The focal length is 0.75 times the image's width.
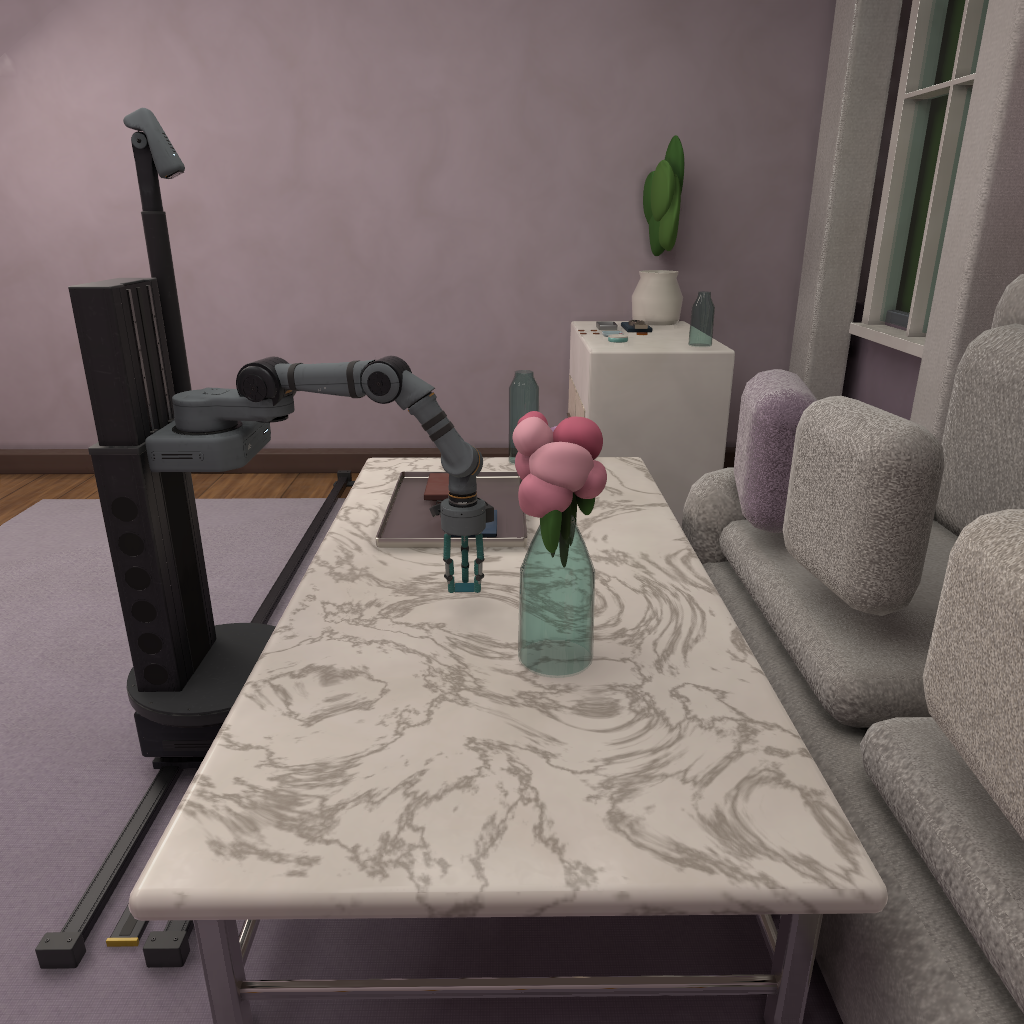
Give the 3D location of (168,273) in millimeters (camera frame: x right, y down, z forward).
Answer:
(-805, -559, 1825)

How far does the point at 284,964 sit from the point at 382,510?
50.44 inches

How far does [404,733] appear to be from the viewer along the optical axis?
1.385 m

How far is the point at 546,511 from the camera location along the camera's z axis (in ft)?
4.565

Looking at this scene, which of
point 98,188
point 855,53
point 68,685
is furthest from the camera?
point 98,188

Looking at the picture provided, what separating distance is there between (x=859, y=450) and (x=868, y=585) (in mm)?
263

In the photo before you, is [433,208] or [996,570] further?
[433,208]

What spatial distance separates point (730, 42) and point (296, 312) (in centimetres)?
250.0

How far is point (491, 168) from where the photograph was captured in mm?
3868

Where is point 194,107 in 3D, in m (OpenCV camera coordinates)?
(-1.531, -1.950, 3.755)

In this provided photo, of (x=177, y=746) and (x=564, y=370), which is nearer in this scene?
(x=177, y=746)

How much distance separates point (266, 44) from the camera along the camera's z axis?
366.5 centimetres

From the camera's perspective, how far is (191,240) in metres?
3.971

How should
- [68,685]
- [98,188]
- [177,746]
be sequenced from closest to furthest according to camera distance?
[177,746]
[68,685]
[98,188]

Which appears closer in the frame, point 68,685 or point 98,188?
point 68,685

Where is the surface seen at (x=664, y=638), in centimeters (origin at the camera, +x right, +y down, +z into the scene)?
(33.2, 27.5, 169.5)

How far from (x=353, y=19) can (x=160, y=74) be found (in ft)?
3.148

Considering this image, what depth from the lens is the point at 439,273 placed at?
4044mm

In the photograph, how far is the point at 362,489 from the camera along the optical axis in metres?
2.608

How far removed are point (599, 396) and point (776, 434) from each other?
1410mm

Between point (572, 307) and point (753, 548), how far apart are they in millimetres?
2361

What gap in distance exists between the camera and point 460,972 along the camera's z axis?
1.461 metres

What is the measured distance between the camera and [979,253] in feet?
8.331
